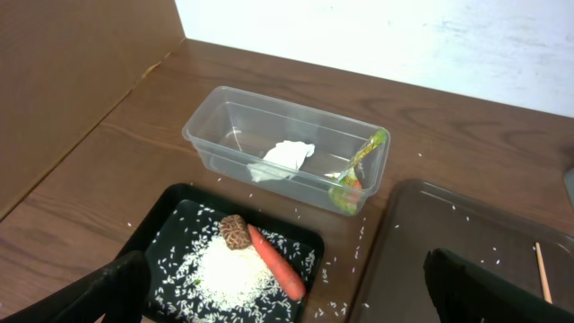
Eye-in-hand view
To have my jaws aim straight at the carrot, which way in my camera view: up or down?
Direction: down.
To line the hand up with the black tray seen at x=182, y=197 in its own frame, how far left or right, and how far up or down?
Move the gripper 18.1 centimetres left and 19.9 centimetres down.
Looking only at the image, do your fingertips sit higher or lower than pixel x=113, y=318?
The fingertips are higher in the image.
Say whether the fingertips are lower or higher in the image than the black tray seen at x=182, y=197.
In the image, the fingertips appear lower than the black tray seen at x=182, y=197.
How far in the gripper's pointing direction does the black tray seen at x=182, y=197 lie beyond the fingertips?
34.4 centimetres more.
